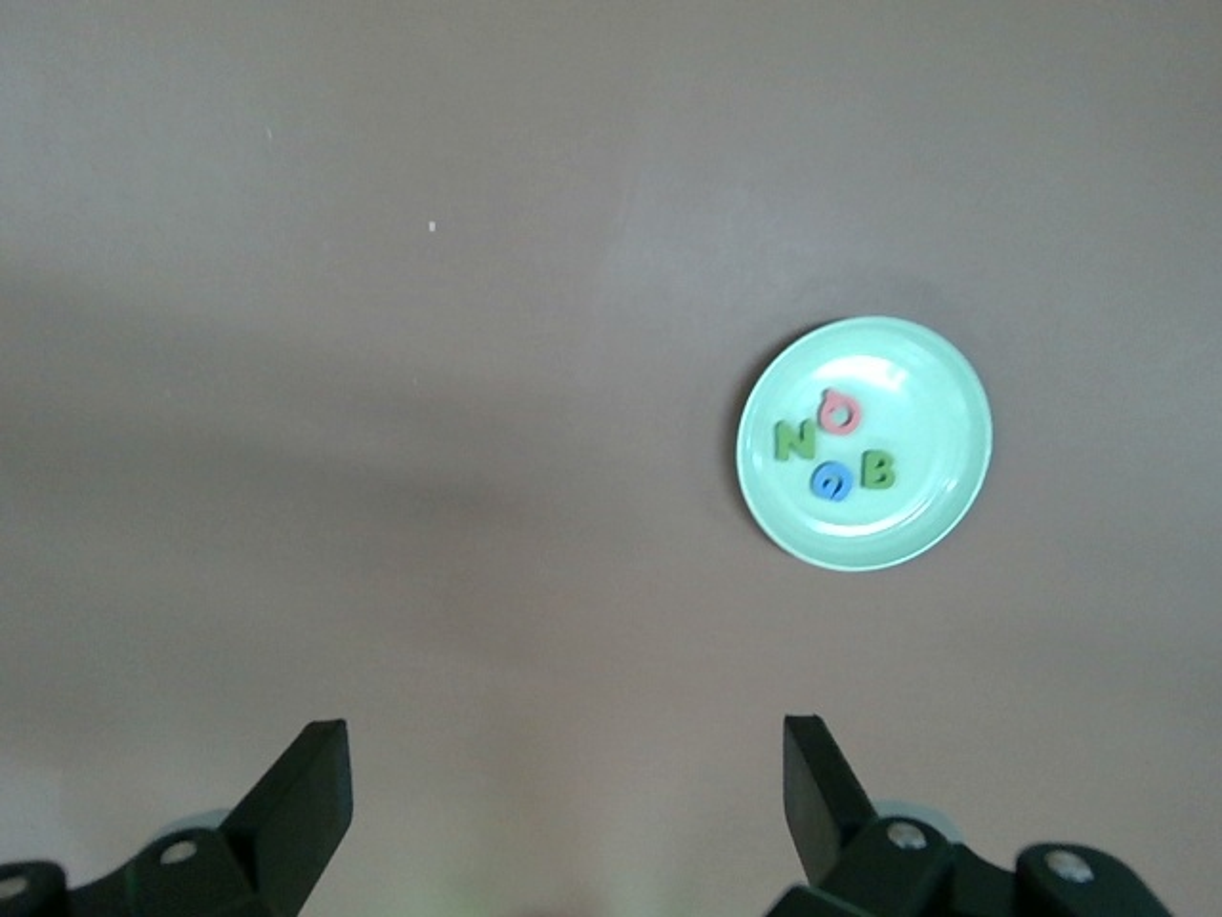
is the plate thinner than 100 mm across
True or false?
false
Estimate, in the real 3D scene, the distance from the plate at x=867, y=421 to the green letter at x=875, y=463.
34 mm
